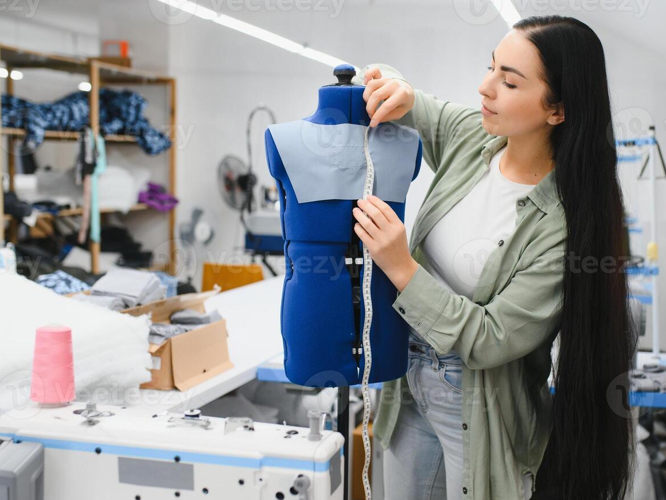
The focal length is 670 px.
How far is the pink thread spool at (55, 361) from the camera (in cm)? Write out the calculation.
Opposite edges: (53, 325), (52, 407)
Actual size ≈ 16.6 cm
Size in the image = √((53 - 52)² + (407 - 325)²) = 82 px
Depth = focal length · actual size / size in the image = 670 · 16.6 / 82 = 135.6 cm
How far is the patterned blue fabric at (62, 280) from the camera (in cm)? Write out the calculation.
Opposite edges: (35, 280), (90, 286)
Actual size ≈ 18.3 cm
Size in the image = √((90 - 35)² + (286 - 280)²) = 55 px
Depth = focal length · actual size / size in the image = 670 · 18.3 / 55 = 222.9 cm
